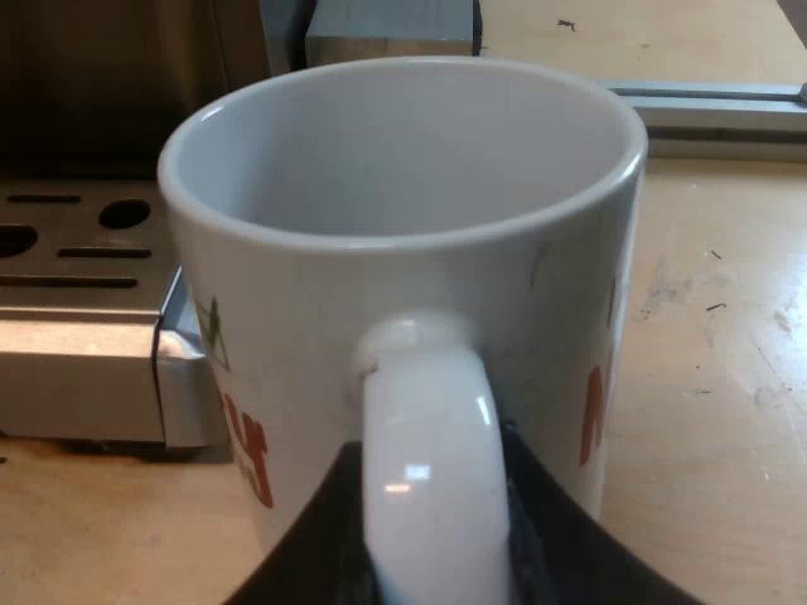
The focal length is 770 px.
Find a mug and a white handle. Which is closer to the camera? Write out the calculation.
Mug: pixel (373, 223), depth ≈ 17.5 cm
White handle: pixel (435, 484), depth ≈ 8.4 cm
Compare the depths: 8.4 < 17.5
Closer to the camera: white handle
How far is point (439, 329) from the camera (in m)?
0.105
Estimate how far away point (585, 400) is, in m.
0.142
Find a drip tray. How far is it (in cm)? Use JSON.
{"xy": [102, 353], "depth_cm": 25.1}
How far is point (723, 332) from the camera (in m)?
0.333
